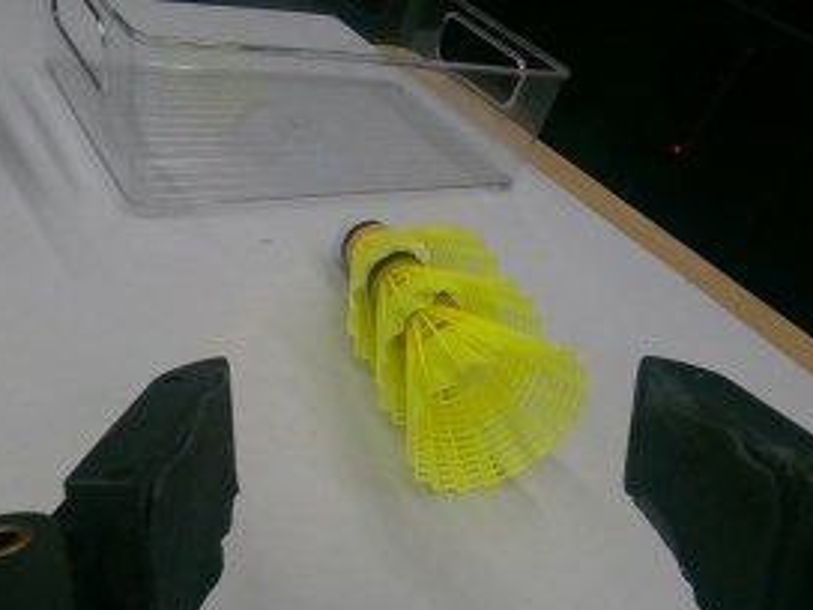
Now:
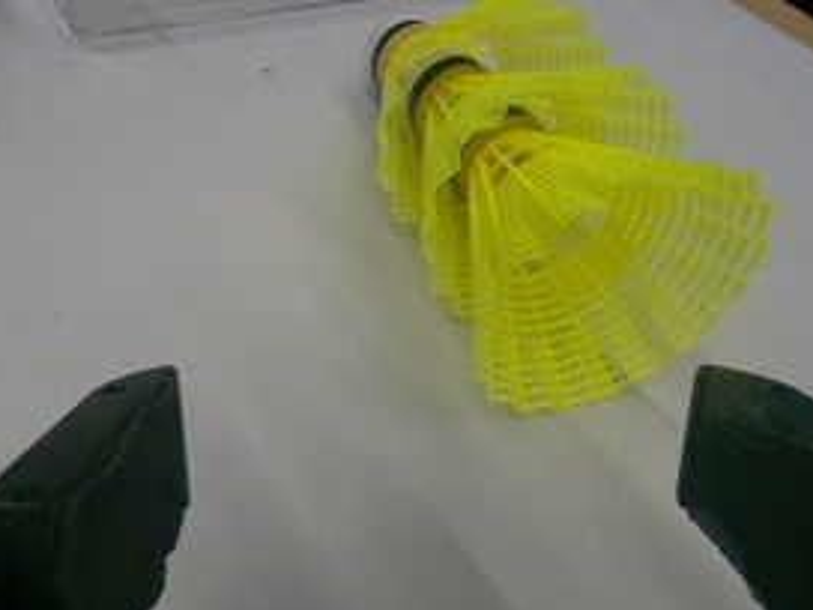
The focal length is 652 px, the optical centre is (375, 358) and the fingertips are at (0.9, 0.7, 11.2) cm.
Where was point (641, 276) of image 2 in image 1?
[516, 406]
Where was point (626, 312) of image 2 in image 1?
[506, 429]
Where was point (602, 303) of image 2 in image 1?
[491, 422]
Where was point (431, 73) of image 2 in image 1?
[386, 260]
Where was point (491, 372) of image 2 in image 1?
[417, 460]
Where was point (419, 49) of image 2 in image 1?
[378, 242]
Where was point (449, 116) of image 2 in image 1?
[396, 292]
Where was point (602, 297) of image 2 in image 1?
[491, 418]
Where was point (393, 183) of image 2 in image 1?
[355, 332]
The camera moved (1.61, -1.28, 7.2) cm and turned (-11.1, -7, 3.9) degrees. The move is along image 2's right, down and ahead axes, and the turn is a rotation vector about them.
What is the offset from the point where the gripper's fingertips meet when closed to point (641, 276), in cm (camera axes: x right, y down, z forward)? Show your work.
In image 1: (516, 406)
Lens distortion: small
With the camera's turn undone = (516, 406) rotated by (11.1, 7, -3.9) degrees = (602, 266)
Disparity in x = 602 - 641 = -39 px
Pixels from centre = 602 - 375 = 227 px
Depth = (focal length * move right - pixels from centre * move ahead) / disparity = (652 * 1.61 - 227 * 7.2) / (-39) = (1049.72 - 1634.4) / (-39) = -584.68 / (-39) = 15.0 cm
Right of the camera = (x - centre x) * depth / focal length = (641 - 375) * 15.0 / 652 = 6.1 cm
Down from the camera = (y - centre y) * depth / focal length = (276 - 358) * 15.0 / 652 = -1.9 cm
Offset = (right, down, depth) - fingertips = (6.1, -1.9, 15.0) - (0.9, 0.7, 11.2) = (5.2, -2.6, 3.8) cm
Between the fingers? no
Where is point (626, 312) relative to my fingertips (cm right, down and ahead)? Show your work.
In image 1: (506, 429)
Lens distortion: small
With the camera's turn undone = (506, 429) rotated by (11.1, 7, -3.9) degrees = (592, 290)
Disparity in x = 592 - 626 = -34 px
Pixels from centre = 592 - 375 = 217 px
Depth = (focal length * move right - pixels from centre * move ahead) / disparity = (652 * 1.61 - 217 * 7.2) / (-34) = (1049.72 - 1562.4) / (-34) = -512.68 / (-34) = 15.1 cm
Right of the camera = (x - centre x) * depth / focal length = (626 - 375) * 15.1 / 652 = 5.8 cm
Down from the camera = (y - centre y) * depth / focal length = (312 - 358) * 15.1 / 652 = -1.1 cm
Offset = (right, down, depth) - fingertips = (5.8, -1.1, 15.1) - (0.9, 0.7, 11.2) = (4.9, -1.8, 3.9) cm
Between the fingers? no
